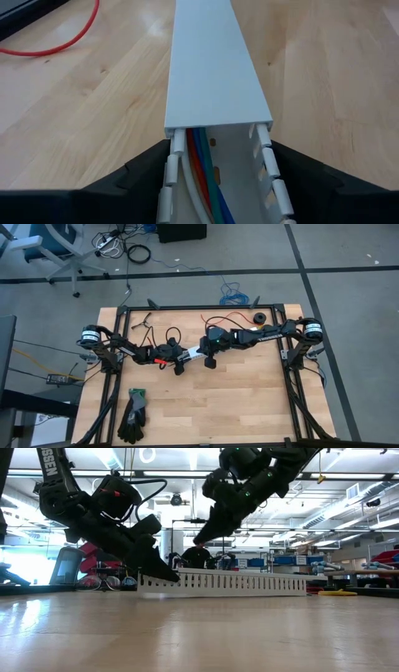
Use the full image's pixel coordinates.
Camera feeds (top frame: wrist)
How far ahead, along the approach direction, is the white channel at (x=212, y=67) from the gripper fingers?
about 3.2 centimeters
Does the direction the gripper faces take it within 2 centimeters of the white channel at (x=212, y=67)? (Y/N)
N
